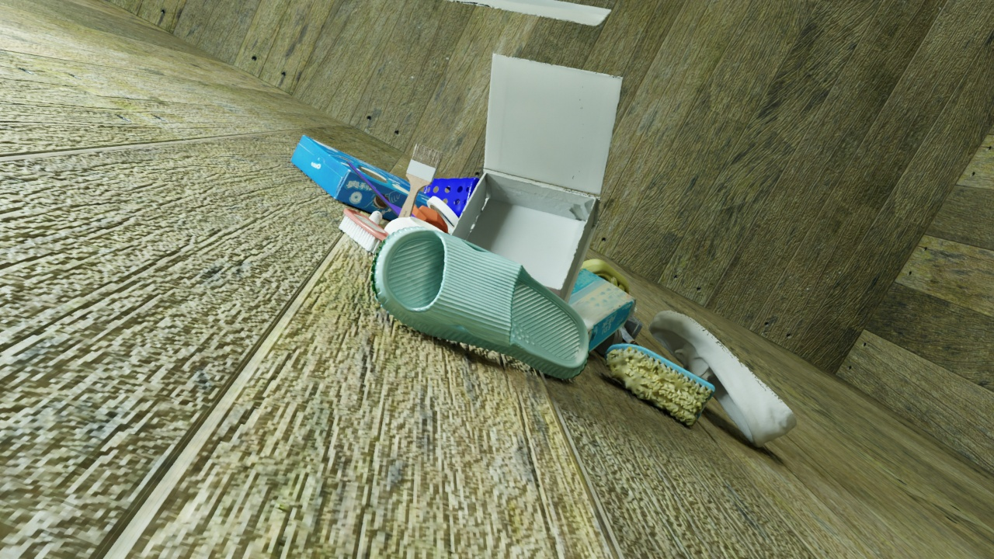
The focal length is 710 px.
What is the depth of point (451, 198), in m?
1.32
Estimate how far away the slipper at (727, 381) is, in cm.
99.4
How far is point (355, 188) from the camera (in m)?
1.22
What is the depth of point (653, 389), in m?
0.85
